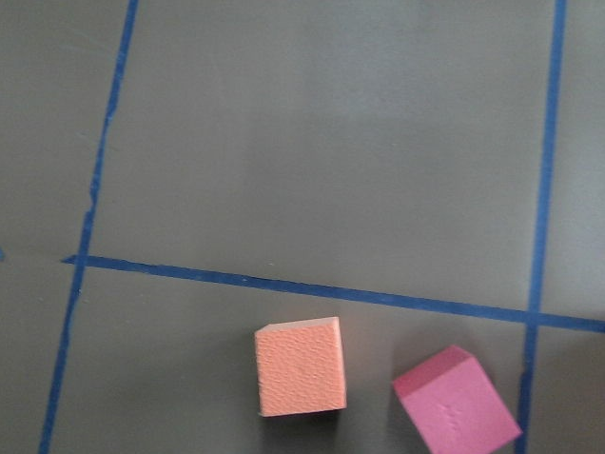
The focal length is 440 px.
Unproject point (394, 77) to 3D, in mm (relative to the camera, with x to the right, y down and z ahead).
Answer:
(83, -135, 396)

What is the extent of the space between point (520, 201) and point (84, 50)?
43.0 centimetres

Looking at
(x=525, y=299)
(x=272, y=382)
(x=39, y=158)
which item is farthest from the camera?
(x=39, y=158)

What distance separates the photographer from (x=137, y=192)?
16.05 inches

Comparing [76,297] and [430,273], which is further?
[76,297]

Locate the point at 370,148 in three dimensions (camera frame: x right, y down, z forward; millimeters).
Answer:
(61, -69, 391)

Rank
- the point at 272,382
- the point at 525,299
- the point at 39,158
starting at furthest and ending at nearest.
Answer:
the point at 39,158, the point at 525,299, the point at 272,382

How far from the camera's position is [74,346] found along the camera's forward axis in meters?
0.397

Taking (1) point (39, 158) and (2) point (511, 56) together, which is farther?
(1) point (39, 158)

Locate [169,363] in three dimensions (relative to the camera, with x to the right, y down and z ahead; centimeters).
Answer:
(-11.7, 12.0, 38.7)

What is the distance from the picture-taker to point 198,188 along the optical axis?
0.403m

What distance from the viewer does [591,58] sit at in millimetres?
381

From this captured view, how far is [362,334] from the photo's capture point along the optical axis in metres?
0.374

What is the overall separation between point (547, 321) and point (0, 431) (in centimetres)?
48.7

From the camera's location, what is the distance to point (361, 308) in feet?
1.234

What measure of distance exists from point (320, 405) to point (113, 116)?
0.319m

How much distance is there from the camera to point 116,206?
0.408m

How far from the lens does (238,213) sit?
396 millimetres

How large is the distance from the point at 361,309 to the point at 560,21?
0.310m

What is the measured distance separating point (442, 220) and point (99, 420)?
1.140ft

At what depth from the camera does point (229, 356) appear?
0.383m

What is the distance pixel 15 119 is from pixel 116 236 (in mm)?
159
